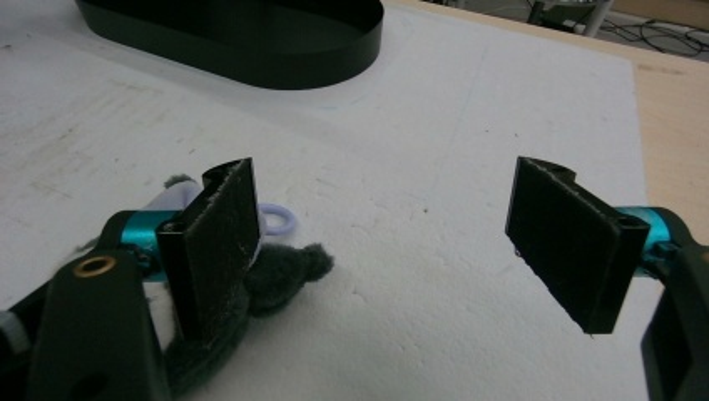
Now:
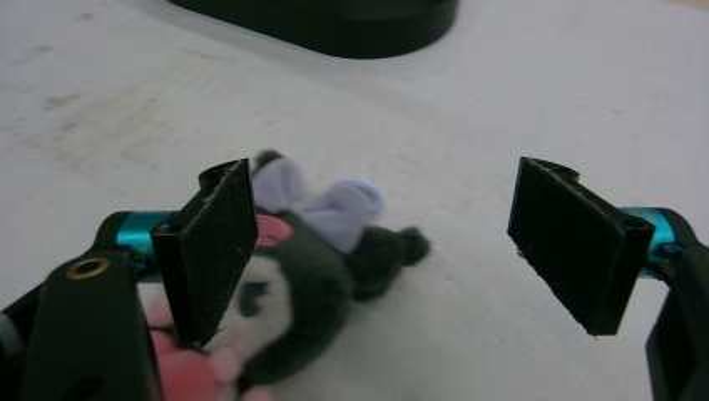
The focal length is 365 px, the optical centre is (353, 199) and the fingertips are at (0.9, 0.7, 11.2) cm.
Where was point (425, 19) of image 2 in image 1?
[349, 52]
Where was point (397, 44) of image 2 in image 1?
[320, 76]
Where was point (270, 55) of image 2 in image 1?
[198, 87]
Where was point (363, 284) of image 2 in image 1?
[259, 300]
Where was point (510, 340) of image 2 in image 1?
[412, 348]
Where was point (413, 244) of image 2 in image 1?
[314, 260]
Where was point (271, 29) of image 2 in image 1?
[203, 62]
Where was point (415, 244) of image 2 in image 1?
[316, 260]
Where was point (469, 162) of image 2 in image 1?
[382, 183]
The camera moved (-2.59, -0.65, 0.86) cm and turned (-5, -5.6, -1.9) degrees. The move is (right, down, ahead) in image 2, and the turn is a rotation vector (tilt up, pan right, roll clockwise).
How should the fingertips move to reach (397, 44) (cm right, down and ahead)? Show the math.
In image 1: (320, 76)
Lens distortion: small
With the camera's turn undone = (320, 76) rotated by (5, 5.6, 1.9) degrees = (360, 39)
Disparity in x = 360 - 397 = -37 px
Pixels from centre = 360 - 353 = 7 px
Depth = (focal length × move right - pixels from centre × move ahead) / disparity = (365 × (-2.59) - 7 × 0.86) / (-37) = (-945.35 - 6.02) / (-37) = -951.37 / (-37) = 25.7 cm
Right of the camera = (x - centre x) × depth / focal length = (397 - 353) × 25.7 / 365 = 3.1 cm
Down from the camera = (y - centre y) × depth / focal length = (44 - 199) × 25.7 / 365 = -10.9 cm
Offset = (right, down, depth) - fingertips = (3.1, -10.9, 25.7) - (0.9, 0.7, 11.2) = (2.2, -11.6, 14.5) cm
Would the fingertips close on that exact spot? no
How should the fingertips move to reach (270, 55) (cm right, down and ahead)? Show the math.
In image 1: (198, 87)
Lens distortion: small
With the camera's turn undone = (198, 87) rotated by (5, 5.6, 1.9) degrees = (239, 51)
Disparity in x = 239 - 270 = -31 px
Pixels from centre = 239 - 353 = -114 px
Depth = (focal length × move right - pixels from centre × move ahead) / disparity = (365 × (-2.59) - (-114) × 0.86) / (-31) = (-945.35 - (-98.04)) / (-31) = -847.31 / (-31) = 27.3 cm
Right of the camera ≈ -6.3 cm
Down from the camera ≈ -10.9 cm
Offset = (right, down, depth) - fingertips = (-6.3, -10.9, 27.3) - (0.9, 0.7, 11.2) = (-7.2, -11.6, 16.1) cm
Would the fingertips close on that exact spot? no
